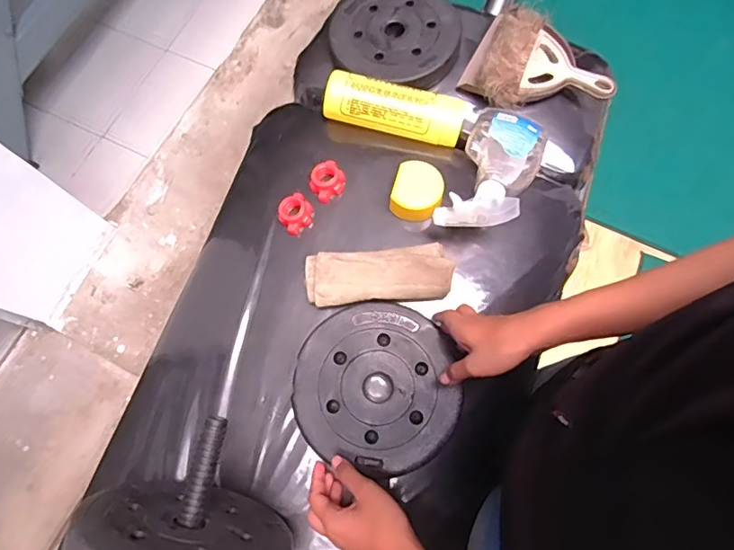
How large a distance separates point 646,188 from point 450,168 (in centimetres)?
152.7

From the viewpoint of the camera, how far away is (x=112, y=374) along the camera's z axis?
123.0 centimetres

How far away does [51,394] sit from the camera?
4.037 feet

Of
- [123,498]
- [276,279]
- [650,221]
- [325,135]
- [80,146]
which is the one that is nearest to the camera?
[123,498]

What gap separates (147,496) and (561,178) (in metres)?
0.621

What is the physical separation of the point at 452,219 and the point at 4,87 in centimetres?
154.4

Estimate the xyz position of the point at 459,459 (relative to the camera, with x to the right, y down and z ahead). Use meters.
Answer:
(0.108, 0.216, 0.601)

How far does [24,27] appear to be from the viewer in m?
1.890

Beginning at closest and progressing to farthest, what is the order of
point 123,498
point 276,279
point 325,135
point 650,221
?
point 123,498 < point 276,279 < point 325,135 < point 650,221

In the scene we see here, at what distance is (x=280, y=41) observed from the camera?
145.9cm

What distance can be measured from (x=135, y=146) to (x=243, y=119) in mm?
517

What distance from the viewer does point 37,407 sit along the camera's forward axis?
4.000 feet

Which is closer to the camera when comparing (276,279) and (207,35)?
(276,279)

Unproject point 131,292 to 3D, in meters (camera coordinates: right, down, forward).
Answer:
(-0.561, 0.042, 1.245)

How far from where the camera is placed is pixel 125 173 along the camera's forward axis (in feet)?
5.441

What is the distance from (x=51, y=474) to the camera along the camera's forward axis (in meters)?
1.182

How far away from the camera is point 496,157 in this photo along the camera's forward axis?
2.230 ft

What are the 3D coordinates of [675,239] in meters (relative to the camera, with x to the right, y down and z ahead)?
(1.181, -0.136, 1.953)

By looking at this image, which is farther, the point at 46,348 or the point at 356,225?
the point at 46,348

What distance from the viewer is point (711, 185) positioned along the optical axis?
1787mm

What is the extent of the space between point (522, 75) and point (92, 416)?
1167 mm

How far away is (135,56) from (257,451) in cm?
174.4

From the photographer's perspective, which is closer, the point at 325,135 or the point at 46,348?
the point at 325,135
